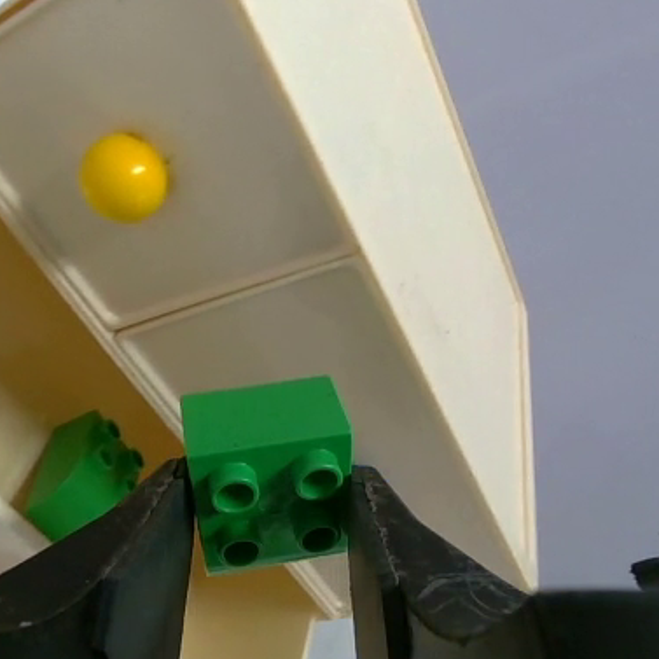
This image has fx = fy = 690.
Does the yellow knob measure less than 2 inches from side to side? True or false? True.
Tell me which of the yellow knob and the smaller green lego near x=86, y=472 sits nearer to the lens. The yellow knob.
